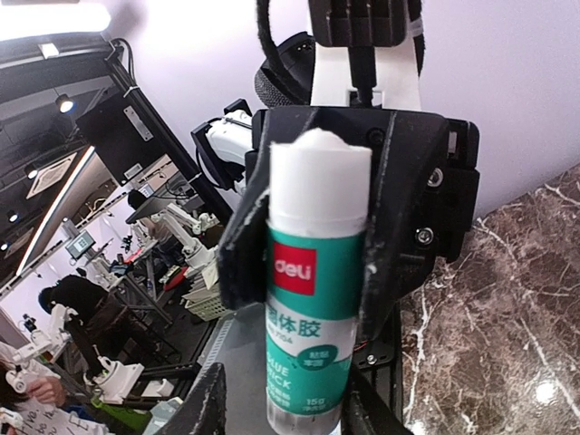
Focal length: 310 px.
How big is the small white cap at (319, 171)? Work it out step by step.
Real size ≈ 2.2 cm
Endpoints: (318, 237), (321, 130)
Size in the image = √((321 − 318)² + (237 − 130)²) = 107 px
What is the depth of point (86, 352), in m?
0.756
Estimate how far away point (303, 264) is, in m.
0.061
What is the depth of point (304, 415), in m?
0.072
